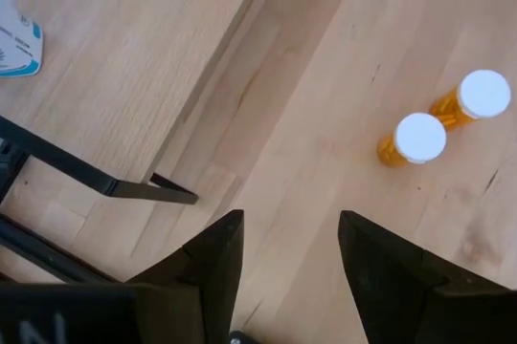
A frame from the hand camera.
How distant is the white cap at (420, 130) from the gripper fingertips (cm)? Close to 21.5 centimetres.
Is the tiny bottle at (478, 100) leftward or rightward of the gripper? Looks like right.
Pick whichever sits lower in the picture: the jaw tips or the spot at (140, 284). The spot at (140, 284) is lower in the picture.
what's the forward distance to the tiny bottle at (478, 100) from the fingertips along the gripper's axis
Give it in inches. It's 7.3 inches.
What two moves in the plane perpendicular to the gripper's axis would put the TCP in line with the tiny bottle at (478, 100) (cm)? Go 18.2 centimetres right and 2.5 centimetres up.
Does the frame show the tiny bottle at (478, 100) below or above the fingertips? The tiny bottle at (478, 100) appears above the fingertips in the frame.
